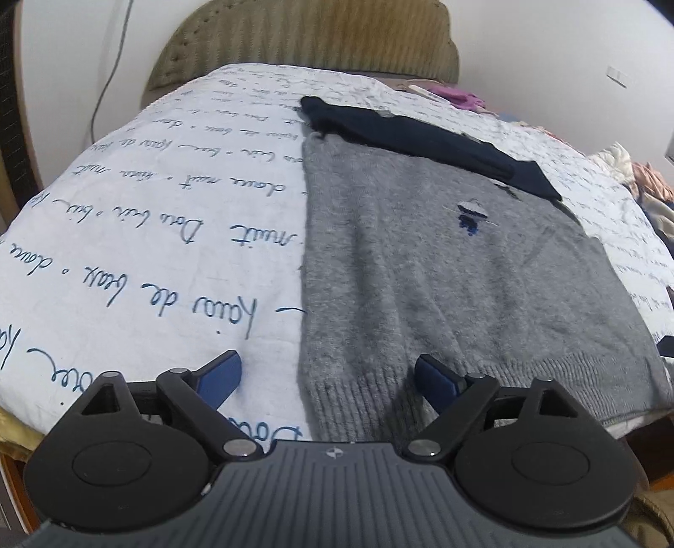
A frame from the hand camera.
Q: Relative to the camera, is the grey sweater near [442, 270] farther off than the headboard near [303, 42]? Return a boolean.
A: False
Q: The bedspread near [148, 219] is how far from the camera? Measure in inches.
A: 7.9
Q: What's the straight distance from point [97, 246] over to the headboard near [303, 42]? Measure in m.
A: 1.145
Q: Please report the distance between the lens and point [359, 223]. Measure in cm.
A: 22.9
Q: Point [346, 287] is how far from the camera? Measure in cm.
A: 19.0
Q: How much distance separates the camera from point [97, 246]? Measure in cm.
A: 17.0
